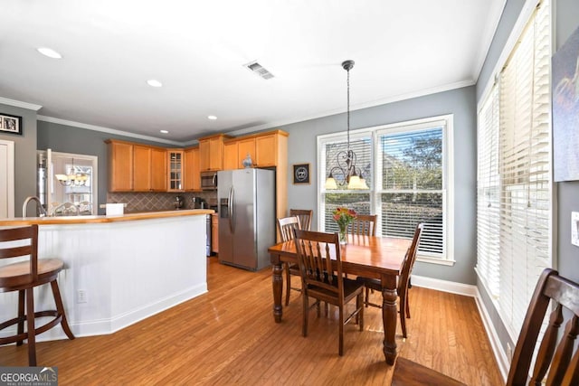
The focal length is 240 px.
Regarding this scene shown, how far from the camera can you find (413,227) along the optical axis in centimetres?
327

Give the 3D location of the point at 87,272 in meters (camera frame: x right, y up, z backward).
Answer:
(-1.86, -0.73, -2.16)

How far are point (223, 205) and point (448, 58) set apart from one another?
12.4 feet

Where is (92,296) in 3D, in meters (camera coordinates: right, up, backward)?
(-1.82, -0.96, -2.18)

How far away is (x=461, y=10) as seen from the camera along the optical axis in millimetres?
1784

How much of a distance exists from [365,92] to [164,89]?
8.83 ft

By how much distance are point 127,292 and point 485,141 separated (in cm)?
393

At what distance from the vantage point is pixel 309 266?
81.4 inches

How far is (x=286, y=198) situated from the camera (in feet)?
14.6

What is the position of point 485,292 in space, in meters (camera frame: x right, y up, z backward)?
(1.91, -0.97, -2.30)

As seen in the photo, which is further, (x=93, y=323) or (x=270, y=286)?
(x=270, y=286)

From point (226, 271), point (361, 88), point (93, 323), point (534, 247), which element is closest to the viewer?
point (534, 247)

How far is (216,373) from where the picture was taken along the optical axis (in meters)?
1.71

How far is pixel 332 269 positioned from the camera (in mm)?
1905

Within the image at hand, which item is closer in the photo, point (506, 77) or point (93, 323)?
point (506, 77)

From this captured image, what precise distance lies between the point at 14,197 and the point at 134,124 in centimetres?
207

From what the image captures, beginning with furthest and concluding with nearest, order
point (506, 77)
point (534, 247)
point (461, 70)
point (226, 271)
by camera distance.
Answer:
point (226, 271)
point (461, 70)
point (506, 77)
point (534, 247)

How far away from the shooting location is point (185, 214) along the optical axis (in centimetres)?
277

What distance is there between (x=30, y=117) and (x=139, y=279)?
3.34 meters

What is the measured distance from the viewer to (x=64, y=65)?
2.47 metres

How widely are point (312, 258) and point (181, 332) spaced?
1455mm

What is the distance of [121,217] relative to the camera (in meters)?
2.15

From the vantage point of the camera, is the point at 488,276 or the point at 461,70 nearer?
the point at 488,276
